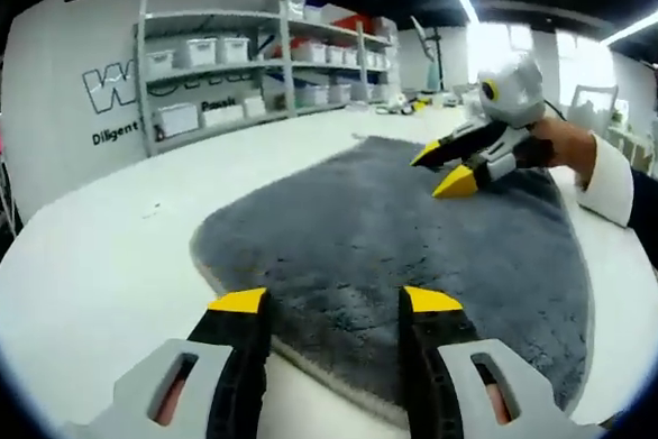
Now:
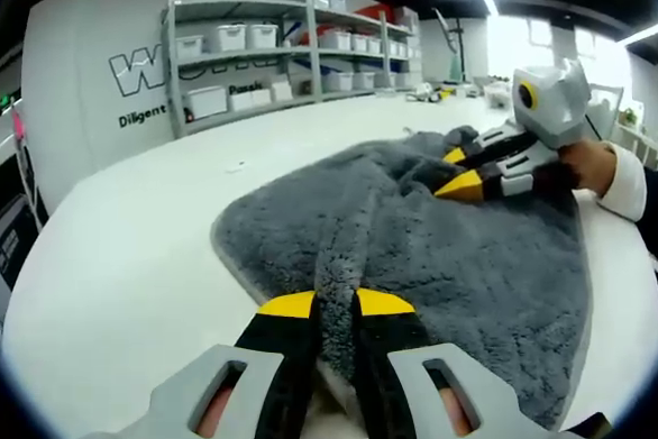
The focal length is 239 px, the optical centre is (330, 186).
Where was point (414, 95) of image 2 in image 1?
[386, 108]
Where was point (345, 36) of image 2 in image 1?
[320, 48]
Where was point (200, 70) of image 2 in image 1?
[172, 86]
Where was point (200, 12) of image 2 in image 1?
[171, 26]
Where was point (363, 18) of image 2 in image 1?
[339, 29]
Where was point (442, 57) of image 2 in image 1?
[419, 67]
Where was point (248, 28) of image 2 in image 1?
[219, 42]
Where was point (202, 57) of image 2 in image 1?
[174, 73]
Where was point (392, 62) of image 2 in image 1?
[369, 73]
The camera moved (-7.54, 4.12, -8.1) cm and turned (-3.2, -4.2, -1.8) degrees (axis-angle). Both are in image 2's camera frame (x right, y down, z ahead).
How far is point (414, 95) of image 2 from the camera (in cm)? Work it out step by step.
Same point in image 1: (386, 108)
Lens distortion: too large to triangulate
Estimated depth ≈ 107.9 cm
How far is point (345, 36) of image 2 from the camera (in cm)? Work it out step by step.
Same point in image 1: (320, 48)
Lens distortion: too large to triangulate
Estimated depth ≈ 264.1 cm
